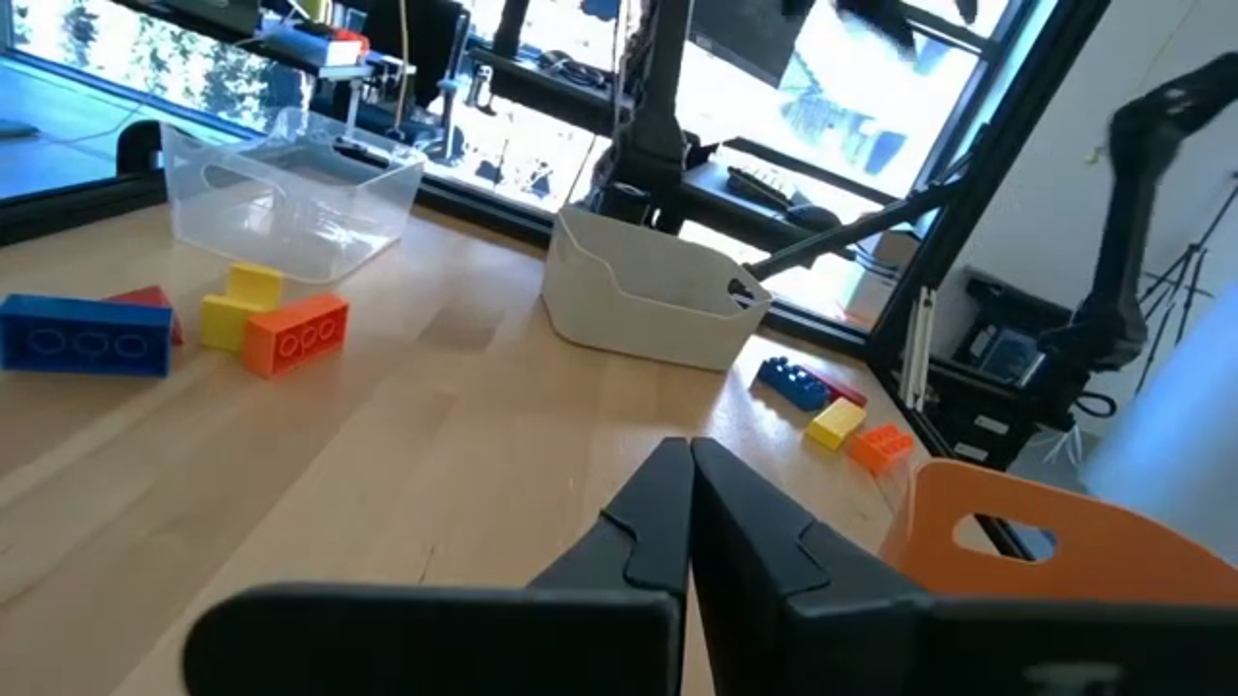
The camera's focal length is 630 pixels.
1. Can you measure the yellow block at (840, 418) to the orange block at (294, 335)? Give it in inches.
Roughly 17.4 inches.
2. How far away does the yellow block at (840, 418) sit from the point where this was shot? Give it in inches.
That's 22.1 inches.
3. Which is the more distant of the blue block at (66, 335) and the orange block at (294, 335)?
the orange block
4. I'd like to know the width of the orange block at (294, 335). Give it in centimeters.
About 3.6 centimeters.
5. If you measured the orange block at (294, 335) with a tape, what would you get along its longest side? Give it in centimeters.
It measures roughly 6.8 centimeters.
